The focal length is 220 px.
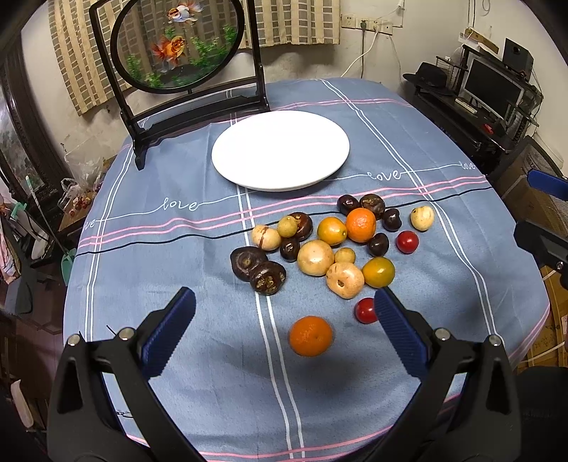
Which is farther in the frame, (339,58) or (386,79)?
(386,79)

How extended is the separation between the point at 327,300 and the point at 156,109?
54.2cm

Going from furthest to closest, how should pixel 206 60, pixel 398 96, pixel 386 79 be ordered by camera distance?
pixel 386 79 > pixel 398 96 > pixel 206 60

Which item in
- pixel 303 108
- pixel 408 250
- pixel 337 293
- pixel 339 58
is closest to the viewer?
pixel 337 293

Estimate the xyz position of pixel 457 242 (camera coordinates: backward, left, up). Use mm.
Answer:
(-270, -281, -27)

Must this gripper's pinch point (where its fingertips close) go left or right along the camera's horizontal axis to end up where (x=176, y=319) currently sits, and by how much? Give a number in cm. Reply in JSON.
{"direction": "left", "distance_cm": 4.8}

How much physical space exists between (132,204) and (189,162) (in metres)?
0.148

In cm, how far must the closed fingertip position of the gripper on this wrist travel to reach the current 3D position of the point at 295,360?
13.8

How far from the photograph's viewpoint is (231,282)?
10.59 inches

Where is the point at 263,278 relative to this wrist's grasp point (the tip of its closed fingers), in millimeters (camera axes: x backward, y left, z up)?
(-112, 23, -25)

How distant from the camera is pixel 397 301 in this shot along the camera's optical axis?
9.0cm

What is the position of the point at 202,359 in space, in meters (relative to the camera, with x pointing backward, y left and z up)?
(-0.209, 0.096, -0.159)

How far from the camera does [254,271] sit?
0.813 feet

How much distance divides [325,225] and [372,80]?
4.229ft

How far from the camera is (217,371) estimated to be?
201 millimetres

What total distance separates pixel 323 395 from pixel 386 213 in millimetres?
255

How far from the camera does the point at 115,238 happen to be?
0.311m

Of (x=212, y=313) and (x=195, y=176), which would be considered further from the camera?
(x=195, y=176)

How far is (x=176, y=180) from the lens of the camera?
1.272ft

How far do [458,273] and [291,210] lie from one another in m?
0.279

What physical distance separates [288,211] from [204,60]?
0.396 metres

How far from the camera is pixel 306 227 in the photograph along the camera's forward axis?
0.291 metres

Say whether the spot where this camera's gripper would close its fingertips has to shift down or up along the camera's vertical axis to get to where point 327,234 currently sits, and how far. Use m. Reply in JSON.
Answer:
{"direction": "up", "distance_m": 0.024}

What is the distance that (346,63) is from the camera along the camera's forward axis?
95.6 centimetres

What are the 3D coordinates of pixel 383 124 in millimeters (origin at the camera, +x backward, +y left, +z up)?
(-444, -239, 242)

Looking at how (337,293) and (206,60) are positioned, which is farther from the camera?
(206,60)

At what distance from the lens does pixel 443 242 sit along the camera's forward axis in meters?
0.276
